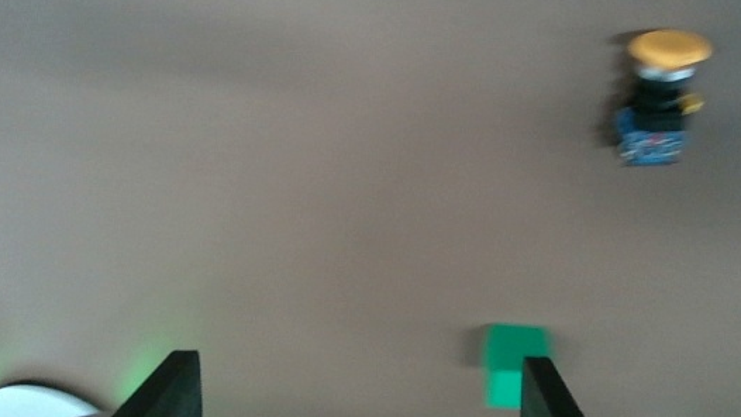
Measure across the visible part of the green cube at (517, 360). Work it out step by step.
True size ≈ 6.7 cm
Endpoints: (517, 326), (517, 407)
Apparent size = 407 - 326 = 81 px
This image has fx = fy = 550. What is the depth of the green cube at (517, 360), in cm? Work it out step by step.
Distance from the camera = focal length · true size / apparent size = 550 · 6.7 / 81 = 45.5 cm
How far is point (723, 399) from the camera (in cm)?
51.6
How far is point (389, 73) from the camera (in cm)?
35.6
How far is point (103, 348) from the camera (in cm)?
53.9
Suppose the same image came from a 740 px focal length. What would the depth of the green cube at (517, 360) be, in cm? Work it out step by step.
Distance from the camera = focal length · true size / apparent size = 740 · 6.7 / 81 = 61.2 cm
